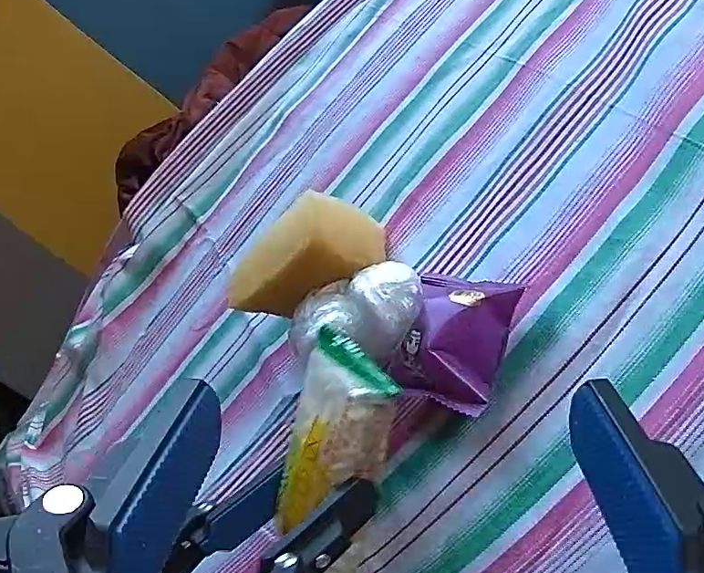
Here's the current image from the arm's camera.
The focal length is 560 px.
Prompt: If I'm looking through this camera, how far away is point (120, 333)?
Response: 465mm or so.

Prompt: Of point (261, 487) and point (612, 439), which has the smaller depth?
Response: Point (612, 439) is in front.

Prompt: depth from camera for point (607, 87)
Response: Maybe 244mm.

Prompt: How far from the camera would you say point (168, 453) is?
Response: 94mm.

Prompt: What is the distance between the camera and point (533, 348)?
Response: The camera is 216mm from point (533, 348).

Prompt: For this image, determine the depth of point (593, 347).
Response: About 197mm.

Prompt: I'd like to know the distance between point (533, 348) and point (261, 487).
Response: 124mm or so.

